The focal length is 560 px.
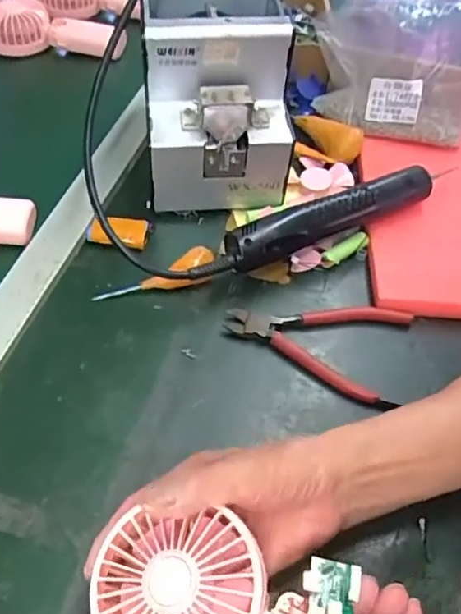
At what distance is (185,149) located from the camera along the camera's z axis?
0.476 m

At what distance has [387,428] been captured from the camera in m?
0.340

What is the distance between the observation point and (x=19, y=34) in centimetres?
67.2

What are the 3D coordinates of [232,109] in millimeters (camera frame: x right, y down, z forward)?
(1, -165, 473)

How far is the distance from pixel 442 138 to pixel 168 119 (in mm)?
281

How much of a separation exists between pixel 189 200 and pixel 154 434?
0.760ft

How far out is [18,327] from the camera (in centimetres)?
44.3

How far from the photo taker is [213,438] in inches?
15.56

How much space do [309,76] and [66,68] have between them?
0.306m

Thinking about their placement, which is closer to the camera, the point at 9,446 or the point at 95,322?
the point at 9,446

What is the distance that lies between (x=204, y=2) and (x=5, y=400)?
39.0 cm

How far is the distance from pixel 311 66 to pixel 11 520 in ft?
1.852

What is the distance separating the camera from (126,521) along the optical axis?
0.979 feet

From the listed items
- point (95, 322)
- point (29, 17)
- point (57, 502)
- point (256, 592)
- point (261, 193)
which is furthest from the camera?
point (29, 17)

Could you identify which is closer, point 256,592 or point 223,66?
point 256,592

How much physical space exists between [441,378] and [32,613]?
12.87 inches

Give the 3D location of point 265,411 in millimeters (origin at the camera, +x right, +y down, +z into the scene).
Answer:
(25, 78, 414)

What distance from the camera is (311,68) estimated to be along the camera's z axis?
0.657 metres

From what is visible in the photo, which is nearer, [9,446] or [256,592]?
[256,592]

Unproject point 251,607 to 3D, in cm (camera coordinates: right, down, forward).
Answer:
(1.0, 14.3, 26.2)

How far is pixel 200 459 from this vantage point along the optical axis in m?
0.317

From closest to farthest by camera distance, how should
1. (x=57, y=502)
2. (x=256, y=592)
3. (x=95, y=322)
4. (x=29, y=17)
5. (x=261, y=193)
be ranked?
(x=256, y=592) → (x=57, y=502) → (x=95, y=322) → (x=261, y=193) → (x=29, y=17)

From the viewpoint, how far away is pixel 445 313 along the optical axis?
1.551 ft
